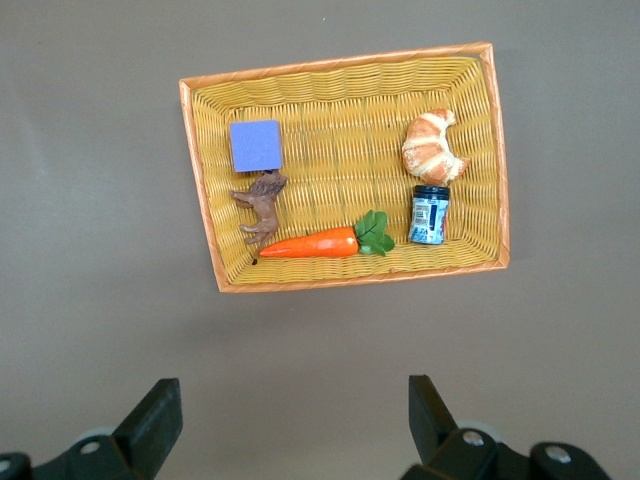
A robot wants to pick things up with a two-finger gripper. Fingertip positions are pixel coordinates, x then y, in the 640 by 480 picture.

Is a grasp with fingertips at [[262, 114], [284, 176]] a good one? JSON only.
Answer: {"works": true}

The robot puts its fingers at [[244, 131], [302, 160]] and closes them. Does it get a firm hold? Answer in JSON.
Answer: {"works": false, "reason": "finger_hits_object"}

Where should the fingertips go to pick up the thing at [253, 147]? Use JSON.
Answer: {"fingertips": [[228, 151], [292, 135]]}

